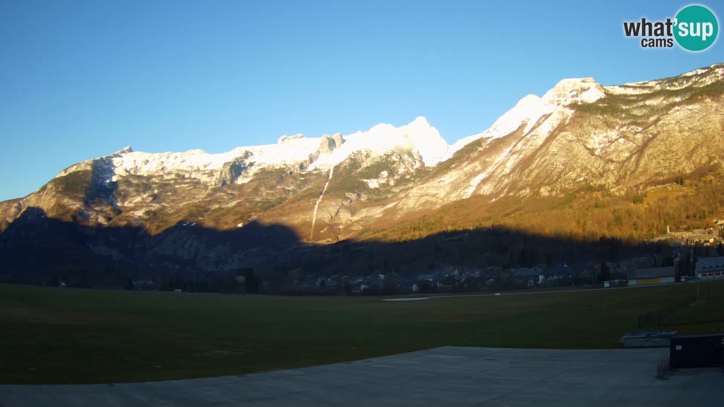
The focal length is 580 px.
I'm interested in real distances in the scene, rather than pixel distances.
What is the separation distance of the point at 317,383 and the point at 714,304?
5605 centimetres

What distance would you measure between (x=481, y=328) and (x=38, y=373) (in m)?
53.0

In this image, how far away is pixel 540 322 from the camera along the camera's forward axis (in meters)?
77.1

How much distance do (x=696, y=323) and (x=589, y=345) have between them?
14.1 m

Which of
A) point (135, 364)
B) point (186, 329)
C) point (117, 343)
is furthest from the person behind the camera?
point (186, 329)

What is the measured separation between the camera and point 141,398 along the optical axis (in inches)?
1240

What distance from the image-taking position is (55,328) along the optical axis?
58094mm

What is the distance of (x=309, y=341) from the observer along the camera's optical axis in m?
63.7

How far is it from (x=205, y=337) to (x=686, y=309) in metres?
57.3

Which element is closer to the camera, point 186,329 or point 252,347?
point 252,347

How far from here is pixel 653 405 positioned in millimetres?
27578

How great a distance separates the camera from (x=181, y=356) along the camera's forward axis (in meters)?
48.3

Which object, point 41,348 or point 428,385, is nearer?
point 428,385

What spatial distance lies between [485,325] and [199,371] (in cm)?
4797

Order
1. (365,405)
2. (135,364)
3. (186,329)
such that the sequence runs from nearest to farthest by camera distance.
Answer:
1. (365,405)
2. (135,364)
3. (186,329)

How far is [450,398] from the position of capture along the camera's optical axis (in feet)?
105

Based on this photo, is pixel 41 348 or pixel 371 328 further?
pixel 371 328

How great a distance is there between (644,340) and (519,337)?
16951 millimetres

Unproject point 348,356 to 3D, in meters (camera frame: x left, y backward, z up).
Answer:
(1.15, -51.28, -13.52)

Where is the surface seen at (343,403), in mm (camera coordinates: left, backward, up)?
(988, -31344, -10811)

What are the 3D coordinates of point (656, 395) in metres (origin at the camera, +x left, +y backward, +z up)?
(-15.08, -29.69, -9.85)

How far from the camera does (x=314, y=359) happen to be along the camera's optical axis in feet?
161

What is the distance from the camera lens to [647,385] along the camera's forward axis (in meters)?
32.2
